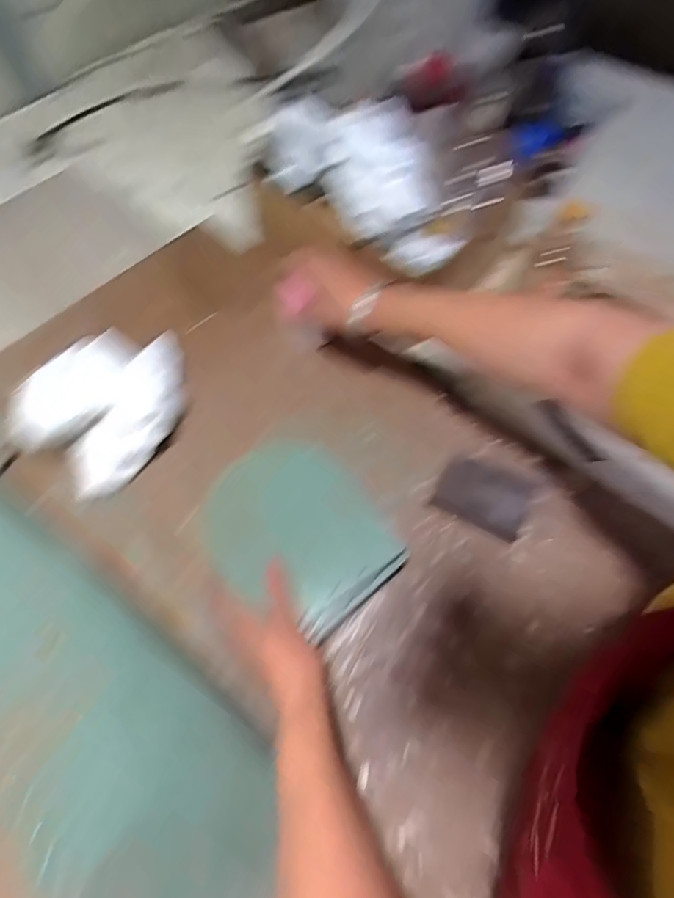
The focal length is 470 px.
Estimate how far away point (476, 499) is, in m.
0.49
